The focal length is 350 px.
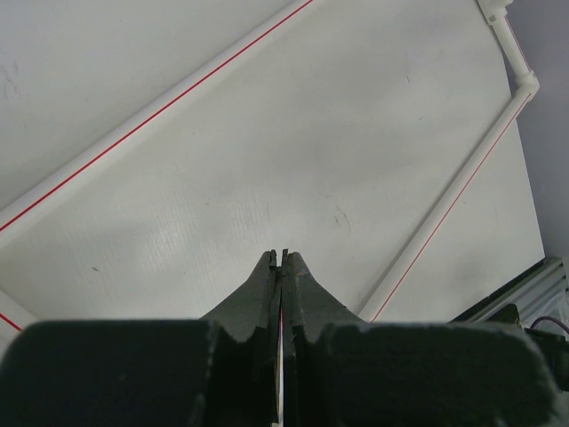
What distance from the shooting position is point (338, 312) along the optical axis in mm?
84

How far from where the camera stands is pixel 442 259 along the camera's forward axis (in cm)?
57.7

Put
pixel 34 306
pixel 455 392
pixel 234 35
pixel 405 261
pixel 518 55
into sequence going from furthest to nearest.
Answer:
pixel 518 55 → pixel 405 261 → pixel 234 35 → pixel 34 306 → pixel 455 392

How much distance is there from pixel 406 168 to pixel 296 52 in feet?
0.793

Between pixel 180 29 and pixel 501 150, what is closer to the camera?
pixel 180 29

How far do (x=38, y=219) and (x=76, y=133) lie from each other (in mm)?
91

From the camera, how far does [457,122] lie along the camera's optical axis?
61.1cm

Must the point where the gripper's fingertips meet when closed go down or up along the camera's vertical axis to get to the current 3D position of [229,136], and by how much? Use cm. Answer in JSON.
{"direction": "up", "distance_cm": 11.5}

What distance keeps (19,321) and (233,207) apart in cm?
22.7

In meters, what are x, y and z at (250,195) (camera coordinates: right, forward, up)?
(-0.044, 0.424, 0.029)

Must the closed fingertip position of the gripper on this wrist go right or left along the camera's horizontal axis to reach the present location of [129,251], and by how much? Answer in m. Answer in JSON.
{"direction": "left", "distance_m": 0.160}

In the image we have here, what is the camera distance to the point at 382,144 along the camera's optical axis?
20.75 inches

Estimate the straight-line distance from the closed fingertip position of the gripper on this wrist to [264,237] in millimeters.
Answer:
281

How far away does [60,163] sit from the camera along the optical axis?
33.2cm

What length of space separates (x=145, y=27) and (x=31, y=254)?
0.855 ft

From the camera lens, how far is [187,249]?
1.264 feet

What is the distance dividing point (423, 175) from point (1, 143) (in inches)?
21.37

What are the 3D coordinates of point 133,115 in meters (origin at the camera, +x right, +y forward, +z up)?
(-0.160, 0.363, 0.109)

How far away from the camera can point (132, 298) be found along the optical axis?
0.357 m

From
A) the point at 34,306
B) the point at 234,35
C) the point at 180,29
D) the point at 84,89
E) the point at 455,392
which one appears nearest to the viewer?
the point at 455,392

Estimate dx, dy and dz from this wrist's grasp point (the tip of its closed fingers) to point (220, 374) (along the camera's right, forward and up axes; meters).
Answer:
(-0.006, -0.108, -0.002)

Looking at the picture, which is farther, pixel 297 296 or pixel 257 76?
pixel 257 76

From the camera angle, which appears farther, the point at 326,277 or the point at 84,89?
the point at 326,277

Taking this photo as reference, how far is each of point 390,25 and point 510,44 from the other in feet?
0.963

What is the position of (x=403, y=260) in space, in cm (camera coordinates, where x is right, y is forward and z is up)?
(17.5, 52.2, -6.2)

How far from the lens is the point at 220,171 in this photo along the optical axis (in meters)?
0.407

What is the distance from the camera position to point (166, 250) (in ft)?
1.231
